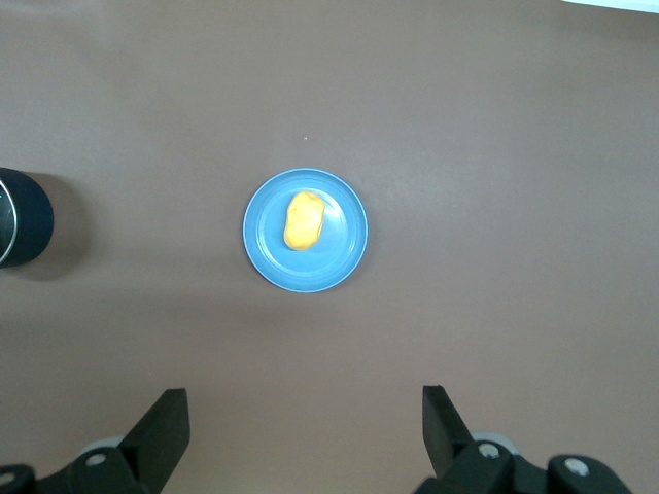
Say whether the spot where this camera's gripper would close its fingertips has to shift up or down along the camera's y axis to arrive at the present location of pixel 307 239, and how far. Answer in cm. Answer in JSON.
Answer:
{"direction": "up", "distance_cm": 7.4}

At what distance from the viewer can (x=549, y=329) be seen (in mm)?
680

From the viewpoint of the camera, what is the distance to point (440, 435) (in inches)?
4.87

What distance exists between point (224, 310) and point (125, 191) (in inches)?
10.01

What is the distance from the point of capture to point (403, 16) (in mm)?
636

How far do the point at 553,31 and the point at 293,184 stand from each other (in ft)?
1.610

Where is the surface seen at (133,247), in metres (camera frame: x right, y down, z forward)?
(-0.329, -0.002, 0.657)

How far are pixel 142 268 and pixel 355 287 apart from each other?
0.356 meters

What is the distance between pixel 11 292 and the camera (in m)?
0.657

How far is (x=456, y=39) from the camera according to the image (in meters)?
0.641

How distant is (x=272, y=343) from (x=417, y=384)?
0.258 m

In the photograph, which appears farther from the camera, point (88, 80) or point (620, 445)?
point (620, 445)

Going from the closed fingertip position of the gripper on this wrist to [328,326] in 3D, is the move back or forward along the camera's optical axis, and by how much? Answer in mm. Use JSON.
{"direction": "forward", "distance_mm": 509}

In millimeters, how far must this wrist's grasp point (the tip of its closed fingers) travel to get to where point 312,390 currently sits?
547

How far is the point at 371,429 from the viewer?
686 millimetres

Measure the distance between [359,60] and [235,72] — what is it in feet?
0.662

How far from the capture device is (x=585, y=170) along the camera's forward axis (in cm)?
66.0

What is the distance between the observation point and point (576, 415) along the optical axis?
0.692 meters

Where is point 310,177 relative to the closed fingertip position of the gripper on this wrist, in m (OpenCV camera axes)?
(-0.024, -0.175, 0.485)

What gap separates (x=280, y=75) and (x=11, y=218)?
17.65 inches

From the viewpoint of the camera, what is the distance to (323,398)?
2.231 ft

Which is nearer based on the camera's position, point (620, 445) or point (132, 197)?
point (132, 197)

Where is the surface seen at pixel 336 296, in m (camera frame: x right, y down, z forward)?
(0.007, 0.081, 0.669)

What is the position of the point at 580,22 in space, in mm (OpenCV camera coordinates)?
(403, -368, 641)

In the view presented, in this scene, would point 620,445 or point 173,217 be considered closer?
point 173,217
